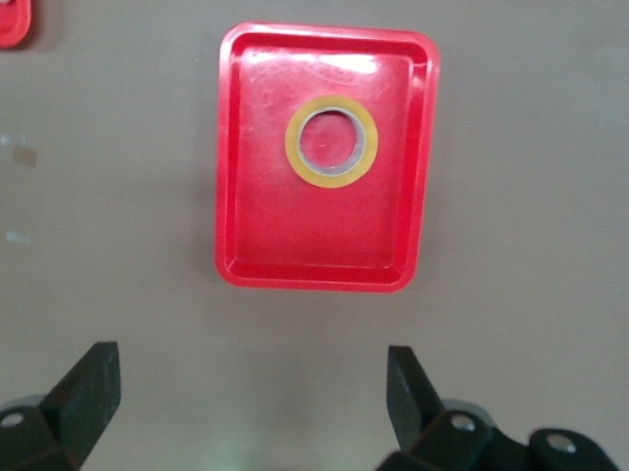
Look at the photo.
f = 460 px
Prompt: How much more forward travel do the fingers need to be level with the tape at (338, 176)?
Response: 405 mm

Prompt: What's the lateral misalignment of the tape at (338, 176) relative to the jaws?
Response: right: 77 mm

